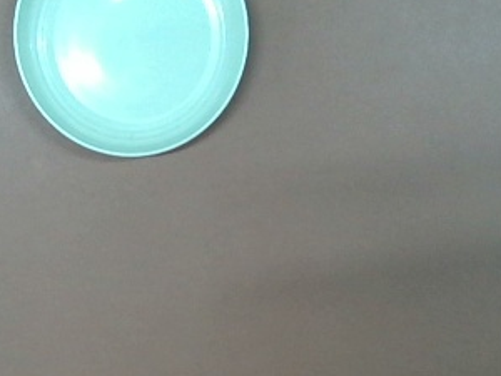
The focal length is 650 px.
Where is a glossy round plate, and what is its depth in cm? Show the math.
Location: (132, 19)
Opposite edges: (14, 33), (247, 33)
Apparent span = 247 - 14 = 233 px
Physical span ≈ 19.9 cm
Distance from the camera = focal length · physical span / apparent span = 650 · 19.9 / 233 = 55.5 cm
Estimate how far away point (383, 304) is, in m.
0.62
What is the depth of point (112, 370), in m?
0.64
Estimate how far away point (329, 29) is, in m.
0.56
